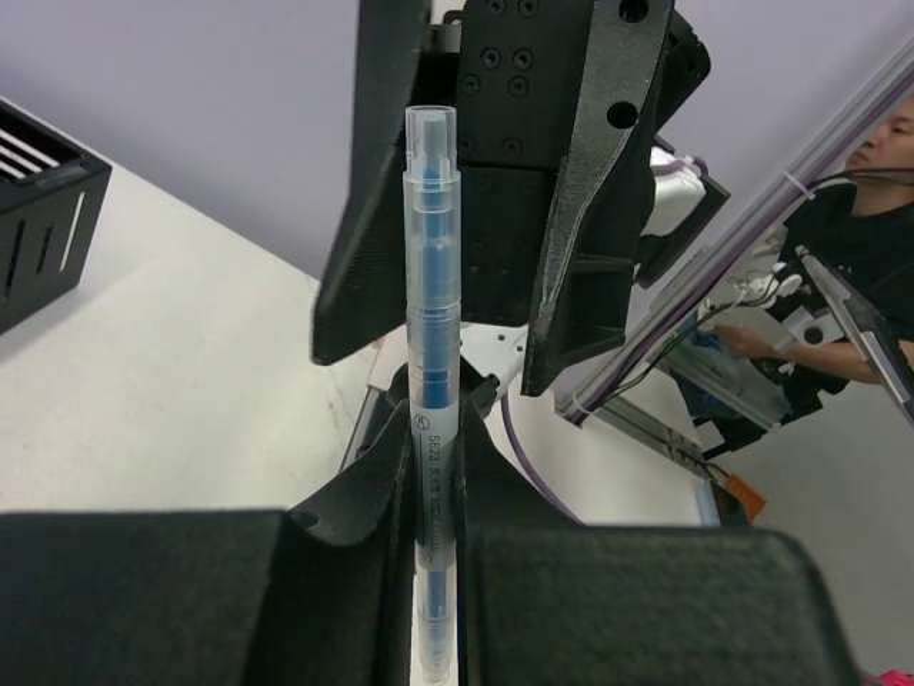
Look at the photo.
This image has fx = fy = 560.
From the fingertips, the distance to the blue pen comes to 3.0 inches.
